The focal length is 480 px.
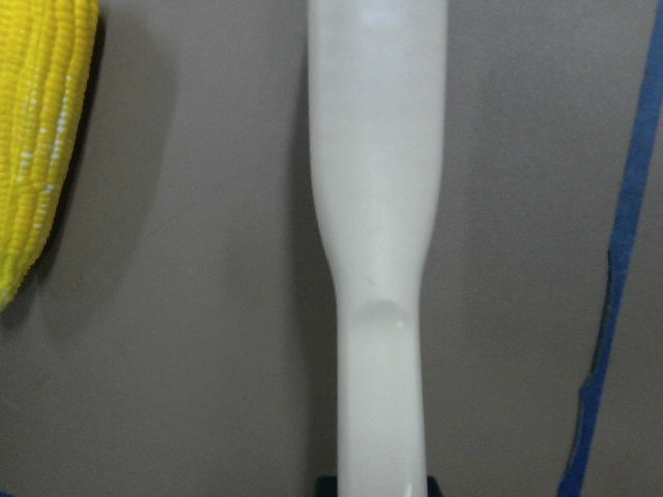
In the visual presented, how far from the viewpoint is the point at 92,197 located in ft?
0.88

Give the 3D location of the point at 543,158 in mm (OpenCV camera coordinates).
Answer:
(97, -41, 221)

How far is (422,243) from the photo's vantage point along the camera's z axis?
146mm

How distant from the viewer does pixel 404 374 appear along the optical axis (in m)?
0.14

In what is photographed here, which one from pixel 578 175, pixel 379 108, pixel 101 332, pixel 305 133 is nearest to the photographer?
pixel 379 108

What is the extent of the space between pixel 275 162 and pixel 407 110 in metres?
0.12

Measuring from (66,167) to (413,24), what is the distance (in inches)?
8.01

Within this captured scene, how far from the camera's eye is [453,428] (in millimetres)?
230

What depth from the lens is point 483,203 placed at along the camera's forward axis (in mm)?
226

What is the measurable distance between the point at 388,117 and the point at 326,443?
0.566 ft

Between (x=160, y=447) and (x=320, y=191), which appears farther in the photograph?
(x=160, y=447)

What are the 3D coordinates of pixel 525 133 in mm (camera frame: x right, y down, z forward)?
(89, -53, 222)

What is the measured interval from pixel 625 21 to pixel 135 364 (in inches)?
11.67

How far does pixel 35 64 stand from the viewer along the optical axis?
22.6 cm

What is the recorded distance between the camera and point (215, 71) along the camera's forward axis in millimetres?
252

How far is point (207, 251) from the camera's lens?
0.26m

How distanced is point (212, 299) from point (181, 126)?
0.09 meters

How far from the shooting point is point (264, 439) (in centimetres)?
25.0

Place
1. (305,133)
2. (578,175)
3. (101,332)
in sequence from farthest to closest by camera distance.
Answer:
(101,332) → (305,133) → (578,175)

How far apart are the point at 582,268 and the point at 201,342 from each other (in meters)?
0.19

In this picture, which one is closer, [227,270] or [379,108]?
[379,108]

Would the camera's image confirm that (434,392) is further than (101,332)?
No

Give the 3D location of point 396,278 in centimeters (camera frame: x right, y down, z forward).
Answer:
(1.9, 0.9, 14.0)
